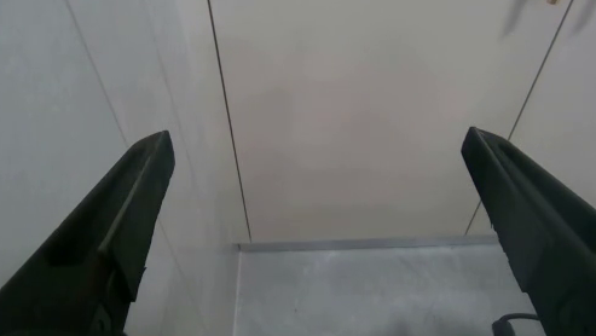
How far off is the surface at (498, 6) from whoever took this picture? Answer: roughly 396 millimeters
Report the depth value at the surface at (492, 63). Answer: roughly 442 millimeters
How much distance separates the camera from the surface at (521, 301)? Answer: roughly 713 millimeters
Of the two, the surface at (554, 65) and the surface at (231, 329), which is closest to the camera? Answer: the surface at (554, 65)
how far away is the surface at (177, 328) from the camera in this shot Answer: roughly 387 millimeters
How far is the surface at (495, 63) from me, looking through this camera? Answer: roughly 442 millimeters
Could you work out the distance between the surface at (521, 301) and the surface at (492, 63)? Answer: roughly 484 millimeters
